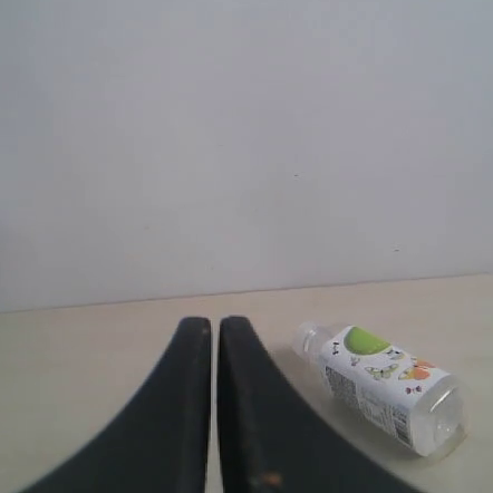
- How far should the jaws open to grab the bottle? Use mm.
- 71 millimeters
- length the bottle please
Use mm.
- 176 millimeters
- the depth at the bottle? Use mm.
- 474 millimeters
